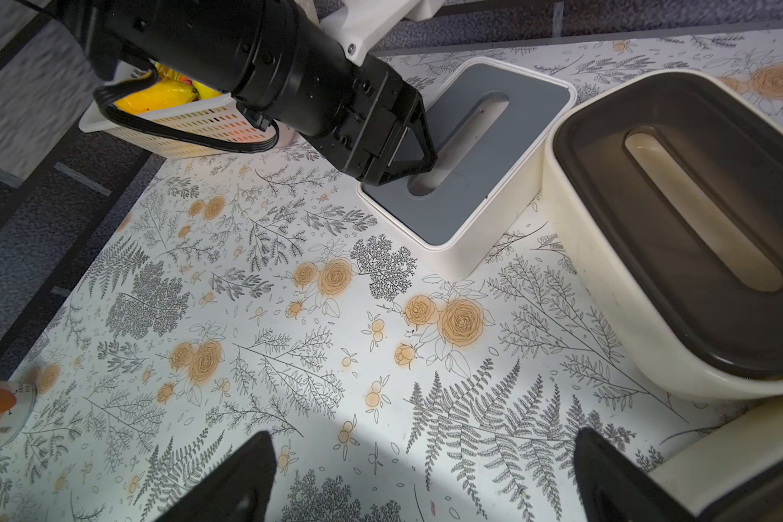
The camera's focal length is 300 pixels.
(1) Using only one horizontal arrow key, which one, right or left, walks a crosshair from the dark brown lid seen at (687, 225) onto the grey slotted lid seen at (490, 155)?
Solution: left
(2) Which direction would be a mistaken instruction for sliding from the dark brown lid seen at (687, 225) over to the grey slotted lid seen at (490, 155) in this image, right or left?
Solution: right
